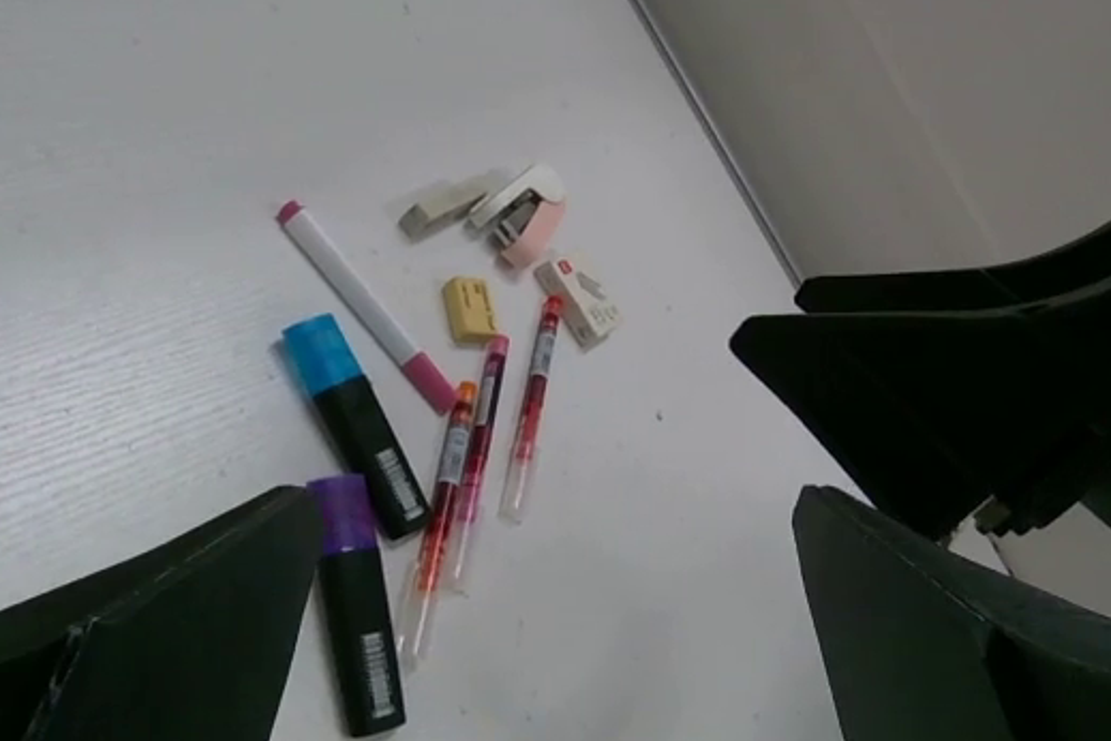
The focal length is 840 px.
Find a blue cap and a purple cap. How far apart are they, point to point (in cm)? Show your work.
Blue cap: at (320, 354), depth ≈ 36.4 cm
Purple cap: at (345, 500), depth ≈ 34.7 cm
Gap in the image plane ≈ 6.4 cm
Depth gap = 36.4 - 34.7 = 1.7 cm
Distance = √(gap in the image plane² + depth gap²) = √(6.4² + 1.7²) = 6.6 cm
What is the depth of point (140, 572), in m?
0.101
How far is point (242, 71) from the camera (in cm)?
41.0
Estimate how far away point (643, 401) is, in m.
0.523
